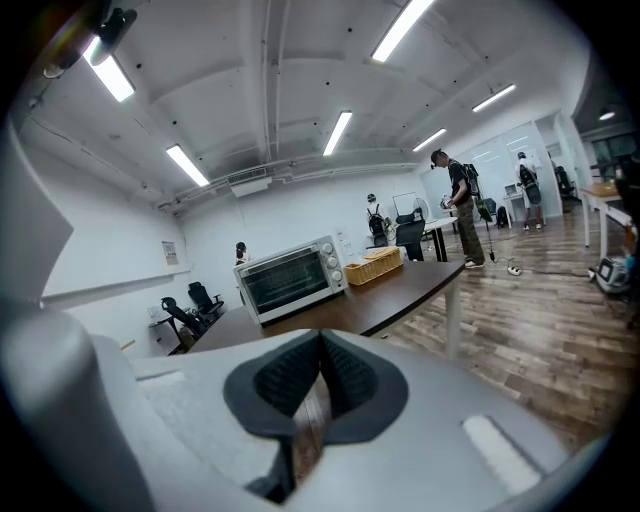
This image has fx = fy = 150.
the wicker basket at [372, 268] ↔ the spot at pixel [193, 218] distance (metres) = 4.67
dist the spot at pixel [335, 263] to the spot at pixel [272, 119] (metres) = 3.13
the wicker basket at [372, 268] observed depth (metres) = 0.71
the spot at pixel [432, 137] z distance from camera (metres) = 3.25
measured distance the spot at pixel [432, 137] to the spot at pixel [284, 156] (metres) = 4.45
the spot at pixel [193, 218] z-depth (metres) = 3.32
